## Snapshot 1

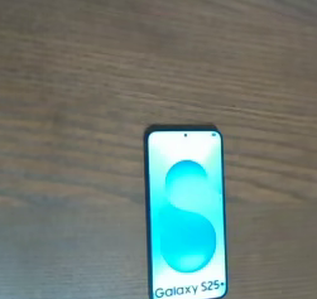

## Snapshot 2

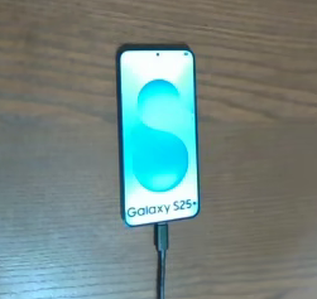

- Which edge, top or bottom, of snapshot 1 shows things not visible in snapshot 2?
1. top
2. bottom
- 1
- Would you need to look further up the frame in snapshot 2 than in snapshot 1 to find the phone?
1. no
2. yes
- 2
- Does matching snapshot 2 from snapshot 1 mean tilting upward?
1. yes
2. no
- 2
